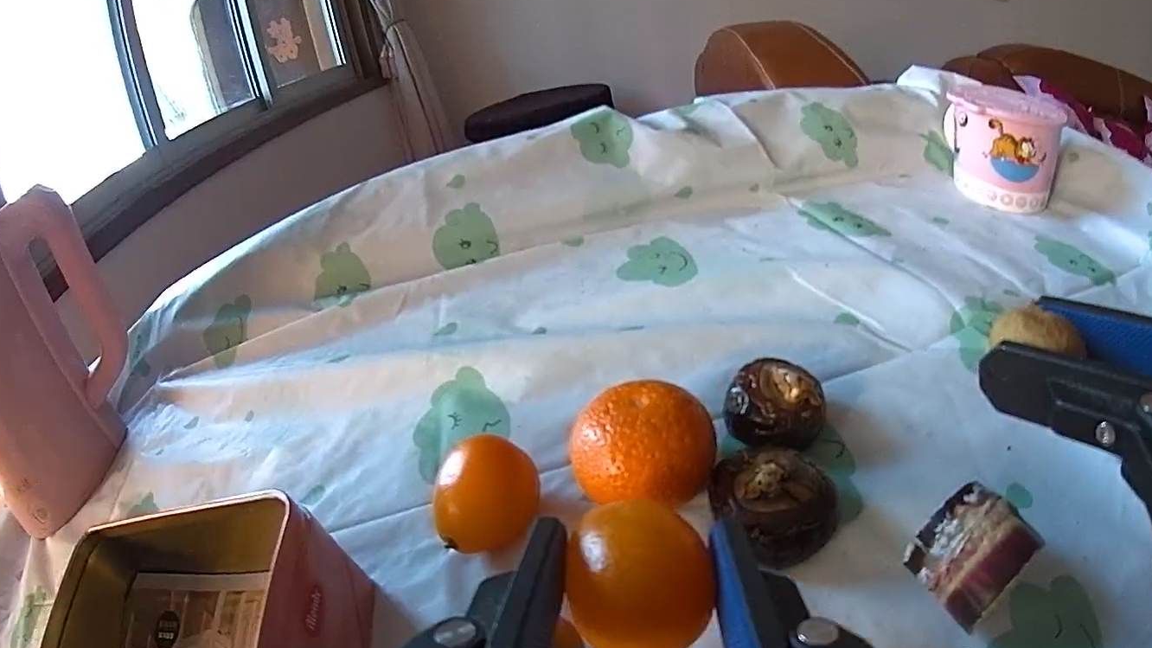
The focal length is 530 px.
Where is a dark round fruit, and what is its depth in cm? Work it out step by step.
Pixel: (773, 402)
Edge pixels: (725, 398), (825, 406)
Size in the image = √((825 − 725)² + (406 − 398)²) = 100 px
True size ≈ 3.5 cm
Distance from the camera = focal length × true size ÷ size in the image = 530 × 3.5 ÷ 100 = 18.6 cm
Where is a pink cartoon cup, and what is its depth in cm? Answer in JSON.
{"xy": [1004, 137], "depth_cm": 27.7}
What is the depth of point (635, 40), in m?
1.957
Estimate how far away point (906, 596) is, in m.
0.132
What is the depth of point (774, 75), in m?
1.083
